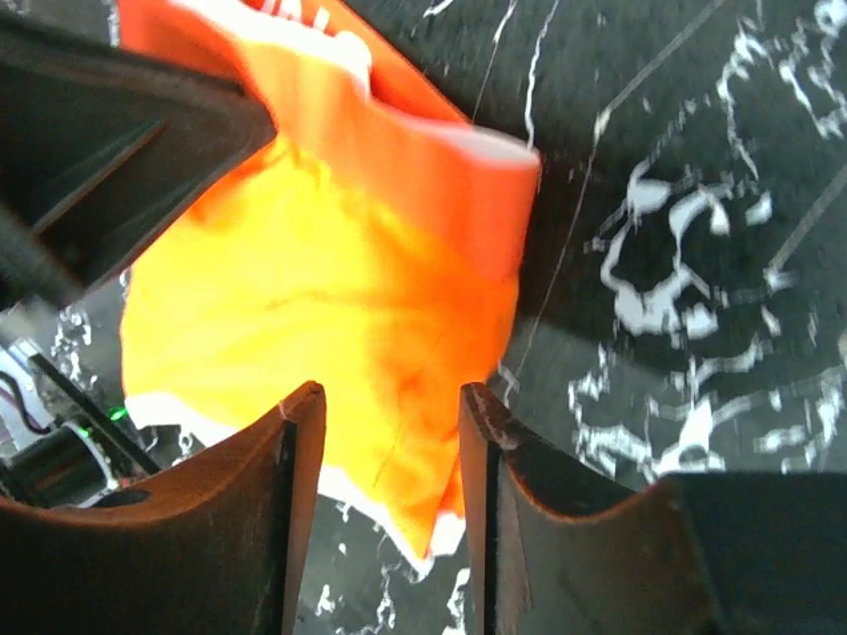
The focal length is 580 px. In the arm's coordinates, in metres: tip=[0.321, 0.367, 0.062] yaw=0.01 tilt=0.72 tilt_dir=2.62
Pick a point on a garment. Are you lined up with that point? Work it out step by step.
Garment: pixel (329, 273)
Going straight down, the gripper lands at: (464, 334)
Offset right in the picture: about -0.051 m
Offset up in the picture: about 0.008 m
Picture right, in the arm's axes = (cos(yaw), sin(yaw)) = (cos(0.01), sin(0.01)) = (1.000, 0.010)
Picture up, in the arm's axes = (-sin(yaw), cos(yaw)) = (-0.010, 1.000)
Move = offset right * picture right + offset up * picture up = -0.051 * (1.000, 0.010) + 0.008 * (-0.010, 1.000) = (-0.051, 0.007) m
Goal = tip + move = (0.321, 0.367) + (-0.051, 0.007) = (0.270, 0.374) m
Length of the move = sqrt((-0.051)^2 + 0.007^2) = 0.051 m
Lined up (within 0.02 m)? 0.051 >= 0.02, so no
